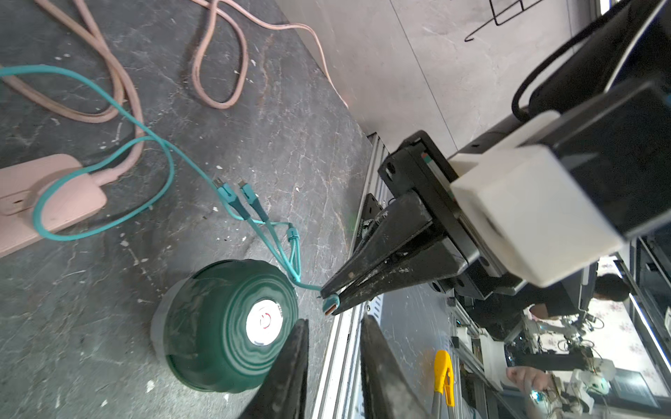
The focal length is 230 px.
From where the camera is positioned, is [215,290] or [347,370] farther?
[347,370]

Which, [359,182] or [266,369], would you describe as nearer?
[266,369]

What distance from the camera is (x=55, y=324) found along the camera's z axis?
0.165 metres

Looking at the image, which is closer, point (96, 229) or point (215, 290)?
point (215, 290)

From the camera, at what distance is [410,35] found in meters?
0.513

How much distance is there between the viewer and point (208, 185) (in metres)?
0.273

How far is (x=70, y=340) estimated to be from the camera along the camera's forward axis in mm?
168

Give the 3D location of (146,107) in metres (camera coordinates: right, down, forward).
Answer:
(-0.196, -0.091, 0.244)

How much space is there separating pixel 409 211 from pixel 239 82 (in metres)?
0.330

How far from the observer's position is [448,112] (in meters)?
0.606

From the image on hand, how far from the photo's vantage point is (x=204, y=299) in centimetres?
14.9

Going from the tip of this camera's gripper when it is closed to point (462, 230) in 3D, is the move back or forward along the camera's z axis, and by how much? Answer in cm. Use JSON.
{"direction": "forward", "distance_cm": 2.6}

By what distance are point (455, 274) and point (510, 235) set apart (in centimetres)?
6.2

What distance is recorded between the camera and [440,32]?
0.496 m

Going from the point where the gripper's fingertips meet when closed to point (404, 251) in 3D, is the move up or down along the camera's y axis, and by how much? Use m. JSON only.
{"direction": "up", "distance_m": 0.024}

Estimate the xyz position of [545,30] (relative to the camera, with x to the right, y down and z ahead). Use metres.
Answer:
(0.409, -0.309, 0.454)

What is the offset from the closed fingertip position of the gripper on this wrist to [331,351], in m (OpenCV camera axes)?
(-0.005, 0.162, 0.255)

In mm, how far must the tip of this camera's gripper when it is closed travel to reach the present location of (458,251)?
72

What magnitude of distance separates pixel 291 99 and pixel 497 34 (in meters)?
0.435

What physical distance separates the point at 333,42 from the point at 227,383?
0.619 m

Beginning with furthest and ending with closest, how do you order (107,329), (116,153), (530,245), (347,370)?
(347,370)
(116,153)
(107,329)
(530,245)

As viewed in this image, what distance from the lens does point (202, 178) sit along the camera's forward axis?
0.269 m

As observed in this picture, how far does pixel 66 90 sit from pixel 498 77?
702mm

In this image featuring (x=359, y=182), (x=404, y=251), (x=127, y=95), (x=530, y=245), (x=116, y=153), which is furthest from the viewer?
(x=359, y=182)

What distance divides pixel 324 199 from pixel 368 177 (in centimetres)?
19.2

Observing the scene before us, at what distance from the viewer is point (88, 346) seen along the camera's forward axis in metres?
0.174

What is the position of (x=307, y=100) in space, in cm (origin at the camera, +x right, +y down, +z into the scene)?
(-5.5, -18.6, 46.8)
